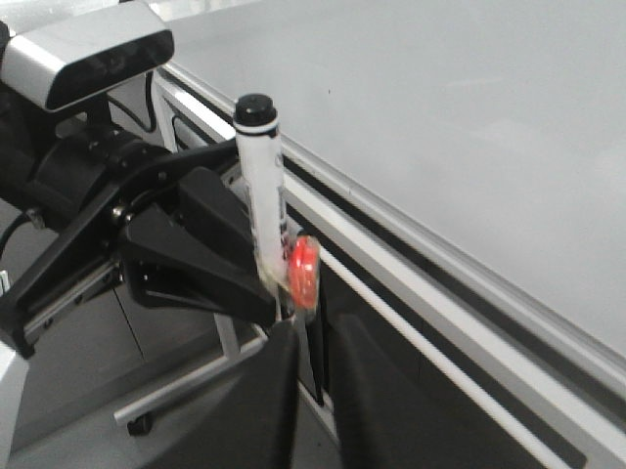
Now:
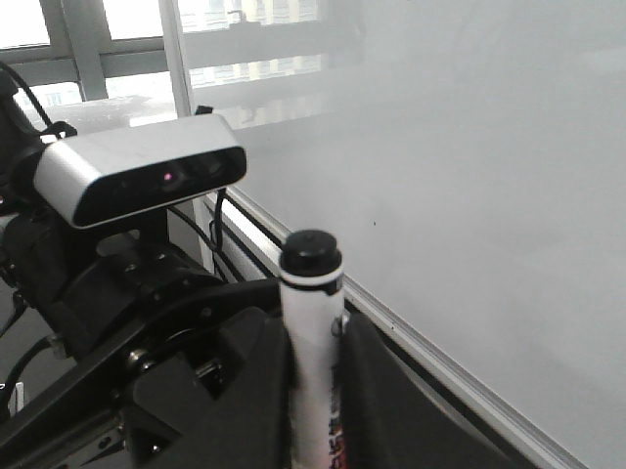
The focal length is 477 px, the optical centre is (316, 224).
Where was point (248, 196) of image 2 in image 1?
[200, 79]
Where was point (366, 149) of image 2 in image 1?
[310, 14]
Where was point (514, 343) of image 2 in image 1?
[445, 188]
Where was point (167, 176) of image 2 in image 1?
moved
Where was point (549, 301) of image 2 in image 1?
[473, 144]
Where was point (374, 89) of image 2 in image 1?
out of view
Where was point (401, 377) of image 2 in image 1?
on the gripper
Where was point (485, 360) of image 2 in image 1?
[422, 207]
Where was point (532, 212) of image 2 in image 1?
[459, 60]
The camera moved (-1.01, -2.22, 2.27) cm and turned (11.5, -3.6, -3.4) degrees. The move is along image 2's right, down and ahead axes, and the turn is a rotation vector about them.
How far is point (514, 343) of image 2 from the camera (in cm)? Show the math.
Match in image 1: (445, 188)
Lens distortion: small
With the camera's turn undone = (445, 188) rotated by (-11.5, 3.6, 3.4) degrees = (478, 293)
Parallax in y = 293 - 343 = -50 px
Pixels from centre = 293 - 224 = 69 px
Depth = (focal length * move down - pixels from centre * move ahead) / parallax = (477 * (-2.22) - 69 * 2.27) / (-50) = (-1058.94 - 156.63) / (-50) = -1215.57 / (-50) = 24.3 cm
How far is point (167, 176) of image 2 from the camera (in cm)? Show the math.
Match in image 1: it moved, so can't triangulate
Estimated depth ~ 16.7 cm
